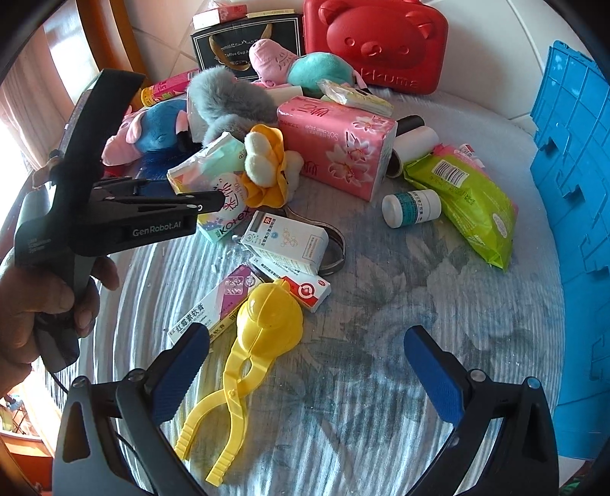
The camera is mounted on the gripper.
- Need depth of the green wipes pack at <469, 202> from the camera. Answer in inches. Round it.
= 8
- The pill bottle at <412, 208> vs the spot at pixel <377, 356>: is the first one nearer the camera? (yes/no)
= no
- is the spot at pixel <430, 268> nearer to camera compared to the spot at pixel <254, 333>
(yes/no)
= no
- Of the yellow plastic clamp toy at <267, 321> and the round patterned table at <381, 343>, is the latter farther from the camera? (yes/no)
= yes
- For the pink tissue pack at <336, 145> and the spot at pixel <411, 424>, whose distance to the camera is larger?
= pink tissue pack at <336, 145>
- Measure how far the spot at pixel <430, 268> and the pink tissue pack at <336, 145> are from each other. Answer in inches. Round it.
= 6
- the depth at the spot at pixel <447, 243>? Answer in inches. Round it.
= 9
